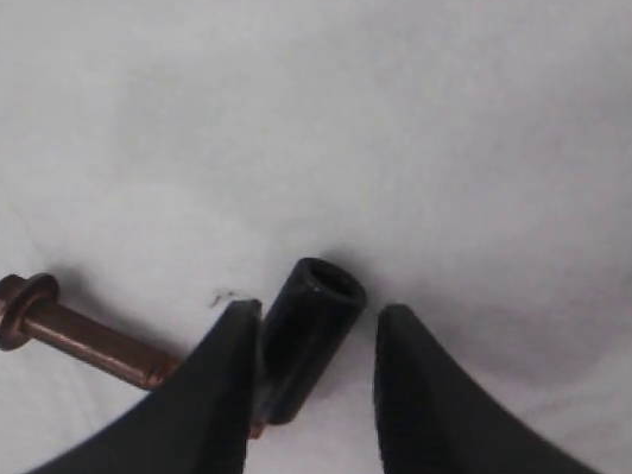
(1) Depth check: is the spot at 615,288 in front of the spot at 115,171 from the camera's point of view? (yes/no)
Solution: yes
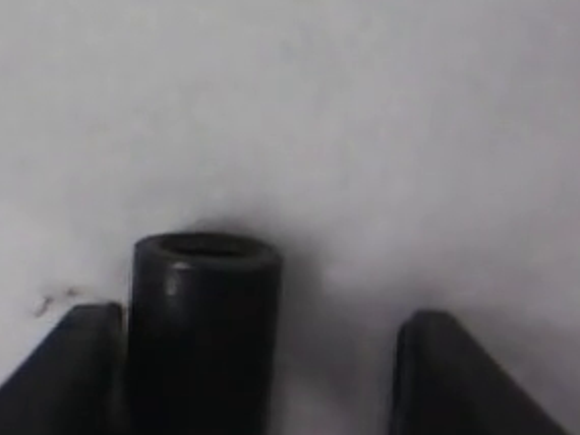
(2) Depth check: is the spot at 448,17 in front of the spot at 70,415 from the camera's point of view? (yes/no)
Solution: no
